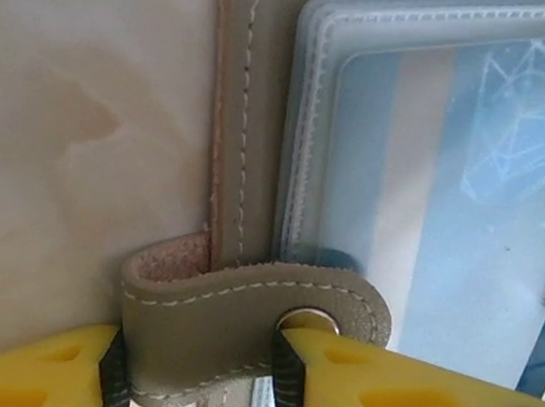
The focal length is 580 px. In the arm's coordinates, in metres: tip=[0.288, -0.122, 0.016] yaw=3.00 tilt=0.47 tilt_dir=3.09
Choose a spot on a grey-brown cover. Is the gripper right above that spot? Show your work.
Grey-brown cover: pixel (247, 120)
Going straight down, the gripper lands at: (204, 350)
Error right in the image ≈ 0.007 m
Error up in the image ≈ 0.038 m
Image right, in the arm's axes = (cos(yaw), sin(yaw)) = (cos(3.00), sin(3.00)) = (-0.990, 0.141)
Image up, in the arm's axes = (-sin(yaw), cos(yaw)) = (-0.141, -0.990)
Move = error right * image right + error up * image up = 0.007 * (-0.990, 0.141) + 0.038 * (-0.141, -0.990) = (-0.012, -0.037) m
Target = tip + move = (0.288, -0.122) + (-0.012, -0.037) = (0.276, -0.159) m
Distance to move = sqrt((-0.012)^2 + (-0.037)^2) = 0.039 m
Lined up (within 0.02 m)? 0.039 >= 0.02, so no
